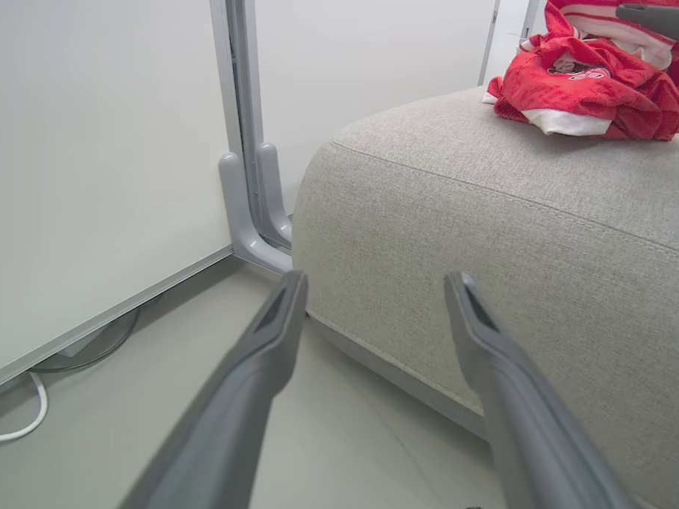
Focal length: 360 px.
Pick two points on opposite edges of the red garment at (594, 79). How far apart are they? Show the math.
Actual size ≈ 16.0 cm
Edges: (532, 37), (674, 134)
Size in pixels = sqrt((674 - 532)^2 + (134 - 37)^2) = 172 px
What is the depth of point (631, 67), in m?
0.31
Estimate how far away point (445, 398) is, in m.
0.40
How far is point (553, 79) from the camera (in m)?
0.31
